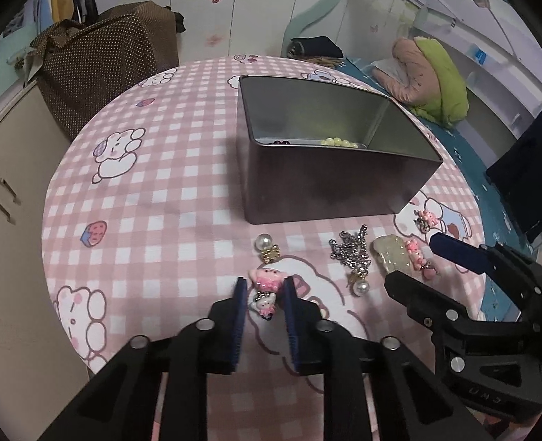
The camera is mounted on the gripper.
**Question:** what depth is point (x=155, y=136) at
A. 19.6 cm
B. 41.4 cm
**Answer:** A

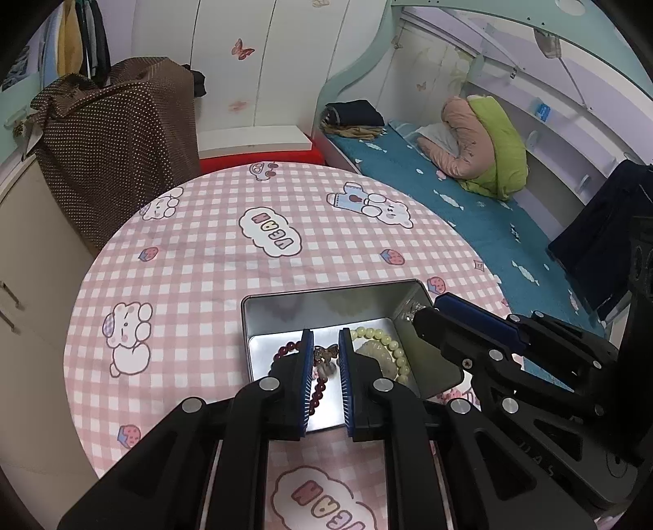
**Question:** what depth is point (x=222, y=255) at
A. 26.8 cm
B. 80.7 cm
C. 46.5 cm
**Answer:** A

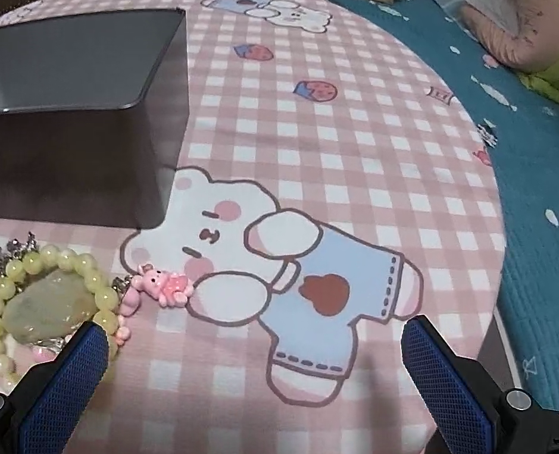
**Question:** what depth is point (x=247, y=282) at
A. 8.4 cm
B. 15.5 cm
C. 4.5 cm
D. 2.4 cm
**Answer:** B

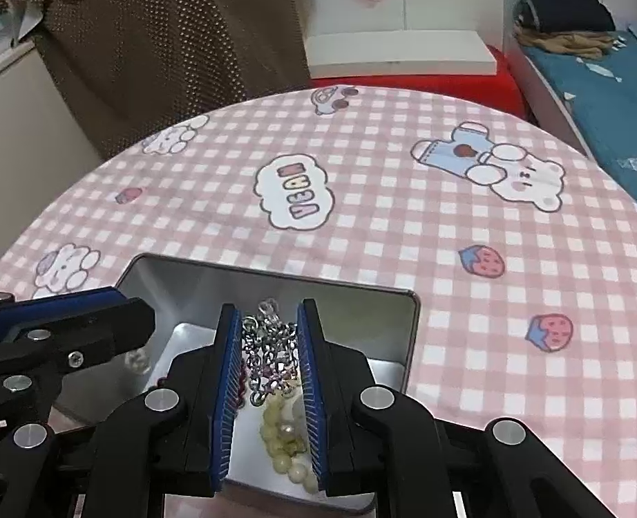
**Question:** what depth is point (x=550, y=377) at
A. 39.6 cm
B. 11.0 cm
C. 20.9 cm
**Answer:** C

